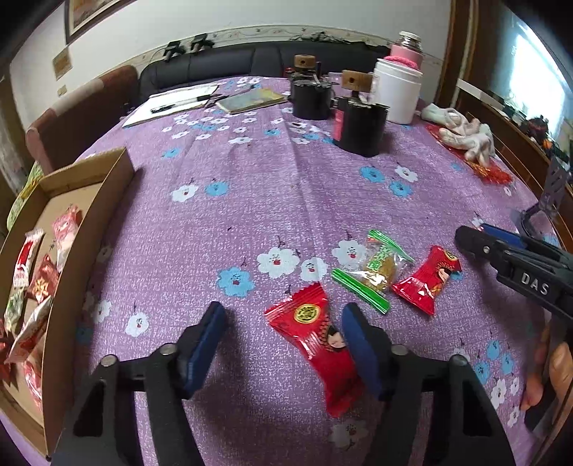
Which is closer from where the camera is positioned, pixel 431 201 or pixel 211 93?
pixel 431 201

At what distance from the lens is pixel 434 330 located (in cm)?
11.2

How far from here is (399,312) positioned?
121mm

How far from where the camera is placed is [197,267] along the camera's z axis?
140 millimetres

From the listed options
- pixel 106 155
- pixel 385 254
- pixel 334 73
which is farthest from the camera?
pixel 334 73

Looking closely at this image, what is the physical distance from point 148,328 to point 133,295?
0.097ft

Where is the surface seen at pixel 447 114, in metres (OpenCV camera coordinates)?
(0.309, -0.250, 0.268)

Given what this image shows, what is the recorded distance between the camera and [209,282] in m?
0.13

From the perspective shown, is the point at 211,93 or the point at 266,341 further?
the point at 211,93

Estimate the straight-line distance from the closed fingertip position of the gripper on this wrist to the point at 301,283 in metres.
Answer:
0.02

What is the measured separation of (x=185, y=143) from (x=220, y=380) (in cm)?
26.3

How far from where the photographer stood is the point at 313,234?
0.16 meters

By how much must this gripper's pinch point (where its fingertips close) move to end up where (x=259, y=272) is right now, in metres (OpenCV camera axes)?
(-0.015, -0.019, 0.009)

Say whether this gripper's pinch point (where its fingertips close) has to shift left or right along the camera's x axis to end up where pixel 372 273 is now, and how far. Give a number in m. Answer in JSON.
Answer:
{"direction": "right", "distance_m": 0.053}

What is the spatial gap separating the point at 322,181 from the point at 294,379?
0.517 ft

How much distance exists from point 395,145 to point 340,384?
0.874 feet

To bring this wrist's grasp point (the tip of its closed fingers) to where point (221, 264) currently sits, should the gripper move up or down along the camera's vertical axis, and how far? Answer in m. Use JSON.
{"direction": "up", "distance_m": 0.024}

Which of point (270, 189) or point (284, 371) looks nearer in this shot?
point (284, 371)

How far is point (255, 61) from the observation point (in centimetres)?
92.3

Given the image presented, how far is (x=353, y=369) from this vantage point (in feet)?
0.32

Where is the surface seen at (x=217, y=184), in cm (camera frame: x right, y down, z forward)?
(-5.9, -5.7, 18.7)

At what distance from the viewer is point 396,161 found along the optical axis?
0.21 meters

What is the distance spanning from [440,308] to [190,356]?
15.3cm

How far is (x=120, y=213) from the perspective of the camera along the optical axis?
17.1 centimetres

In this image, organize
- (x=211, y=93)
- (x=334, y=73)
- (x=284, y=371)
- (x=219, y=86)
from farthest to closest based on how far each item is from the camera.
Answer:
(x=219, y=86), (x=211, y=93), (x=334, y=73), (x=284, y=371)

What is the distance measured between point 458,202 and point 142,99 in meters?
1.68

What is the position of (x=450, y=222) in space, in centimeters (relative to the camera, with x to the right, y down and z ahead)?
(16.1, -2.4, 16.6)
